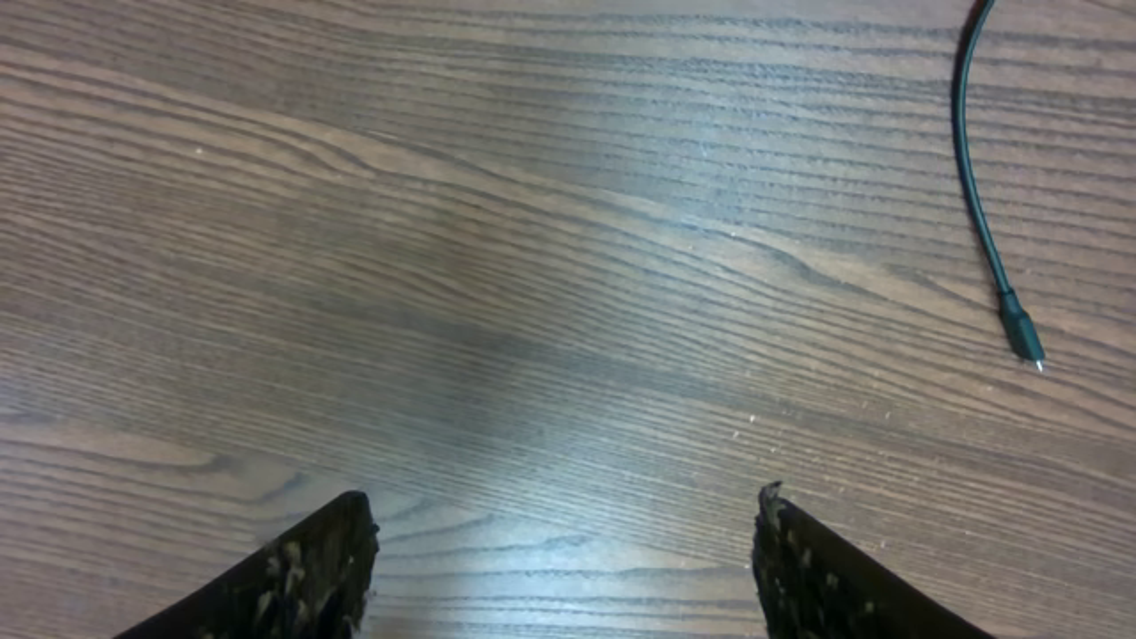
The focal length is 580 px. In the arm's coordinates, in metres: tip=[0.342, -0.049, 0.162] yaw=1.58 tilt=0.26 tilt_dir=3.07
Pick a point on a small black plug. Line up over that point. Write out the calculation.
Small black plug: pixel (1016, 318)
Spot straight below the gripper: (559, 322)
Error right in the picture ≈ 0.208 m
Error up in the picture ≈ 0.005 m
Picture right, in the arm's axes = (cos(yaw), sin(yaw)) = (cos(1.58), sin(1.58)) = (-0.009, 1.000)
Picture up, in the arm's axes = (-sin(yaw), cos(yaw)) = (-1.000, -0.009)
Move = error right · picture right + error up · picture up = 0.208 · (-0.009, 1.000) + 0.005 · (-1.000, -0.009) = (-0.007, 0.208) m
New position = tip + move = (0.342, -0.049) + (-0.007, 0.208) = (0.335, 0.159) m
Distance to move = √((-0.007)² + 0.208²) = 0.208 m
Lined up to begin with (within 0.02 m)? 0.208 ≥ 0.02, so no
